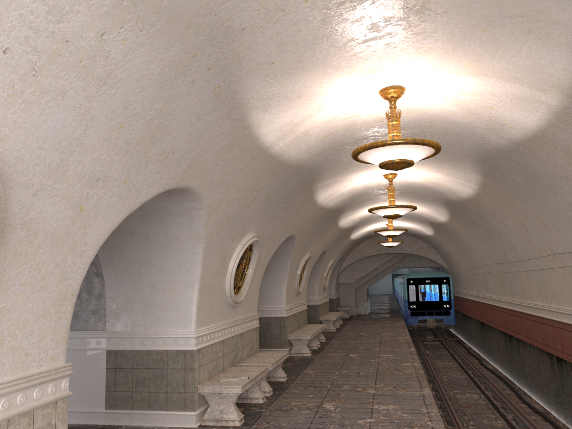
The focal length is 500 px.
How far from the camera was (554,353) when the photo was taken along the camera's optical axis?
31.2 feet

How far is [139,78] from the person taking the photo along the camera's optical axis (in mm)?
3526

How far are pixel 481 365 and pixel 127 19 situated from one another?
16.1m

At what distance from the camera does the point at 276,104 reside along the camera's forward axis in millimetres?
5287

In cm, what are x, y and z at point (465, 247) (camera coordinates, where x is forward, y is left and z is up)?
(1635, -588, -107)

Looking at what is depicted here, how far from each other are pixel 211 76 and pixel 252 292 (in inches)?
230

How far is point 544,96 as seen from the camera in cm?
508

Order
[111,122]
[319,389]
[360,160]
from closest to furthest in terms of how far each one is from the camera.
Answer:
[111,122] < [360,160] < [319,389]

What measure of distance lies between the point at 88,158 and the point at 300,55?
2.08 meters

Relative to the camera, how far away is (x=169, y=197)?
5698 millimetres

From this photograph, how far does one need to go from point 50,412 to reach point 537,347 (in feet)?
32.7

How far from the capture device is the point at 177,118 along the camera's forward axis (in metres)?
4.26

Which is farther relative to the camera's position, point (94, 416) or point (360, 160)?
point (94, 416)

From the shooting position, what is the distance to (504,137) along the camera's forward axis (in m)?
6.62

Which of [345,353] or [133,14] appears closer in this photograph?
[133,14]

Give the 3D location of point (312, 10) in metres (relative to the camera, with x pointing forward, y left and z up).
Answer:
(3.90, -0.21, 1.59)

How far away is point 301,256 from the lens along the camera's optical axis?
13.4 m

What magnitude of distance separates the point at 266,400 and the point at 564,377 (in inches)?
226

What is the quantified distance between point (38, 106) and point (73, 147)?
0.49 metres

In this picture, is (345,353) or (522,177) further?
(345,353)

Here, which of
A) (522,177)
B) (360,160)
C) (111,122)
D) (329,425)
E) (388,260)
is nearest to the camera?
(111,122)

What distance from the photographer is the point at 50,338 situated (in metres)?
3.79

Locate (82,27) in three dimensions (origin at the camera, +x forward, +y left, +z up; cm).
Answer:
(283, 116, 107)
